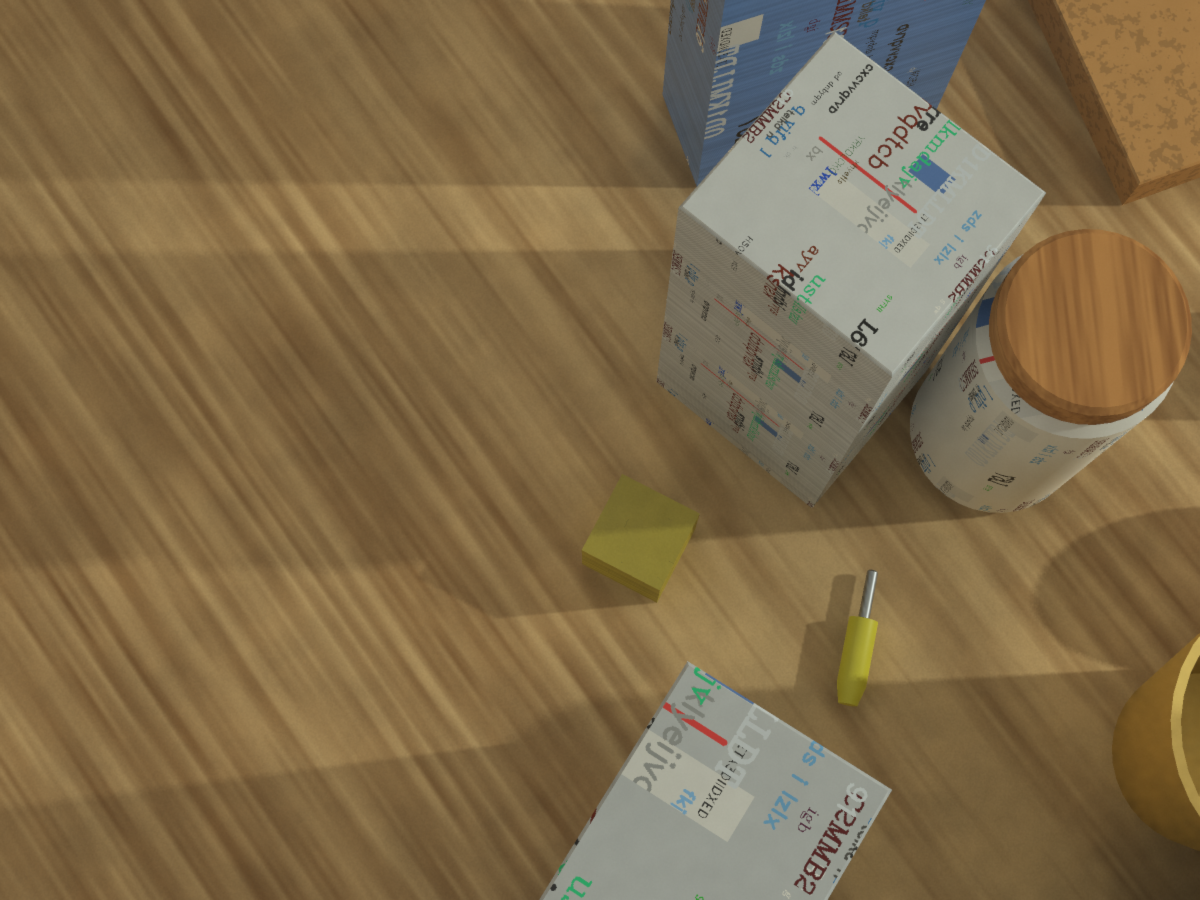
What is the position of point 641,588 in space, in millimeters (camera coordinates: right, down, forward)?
(15, 48, 633)

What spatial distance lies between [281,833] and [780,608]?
0.19 m

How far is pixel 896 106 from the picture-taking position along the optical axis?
1.616 ft

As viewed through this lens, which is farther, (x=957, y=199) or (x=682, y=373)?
(x=682, y=373)

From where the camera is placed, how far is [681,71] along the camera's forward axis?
2.085ft

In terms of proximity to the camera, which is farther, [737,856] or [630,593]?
[630,593]

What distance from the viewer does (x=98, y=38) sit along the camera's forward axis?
0.69 m

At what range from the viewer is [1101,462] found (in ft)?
2.16

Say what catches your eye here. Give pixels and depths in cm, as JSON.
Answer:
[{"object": "jar", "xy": [1050, 369], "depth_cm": 51.8}, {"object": "plug", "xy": [858, 648], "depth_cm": 63.2}]

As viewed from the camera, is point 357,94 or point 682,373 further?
point 357,94

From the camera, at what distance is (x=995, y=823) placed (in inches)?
24.78

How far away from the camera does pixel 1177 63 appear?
0.67 metres

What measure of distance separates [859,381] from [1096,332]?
0.08 metres

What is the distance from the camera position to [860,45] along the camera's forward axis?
0.60 m

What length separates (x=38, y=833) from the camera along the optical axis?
2.060 ft

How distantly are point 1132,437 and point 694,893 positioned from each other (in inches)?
12.28

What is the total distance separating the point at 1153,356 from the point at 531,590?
23.7 centimetres

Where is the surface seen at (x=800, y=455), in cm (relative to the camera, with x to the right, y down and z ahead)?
(6.7, 0.2, 60.5)
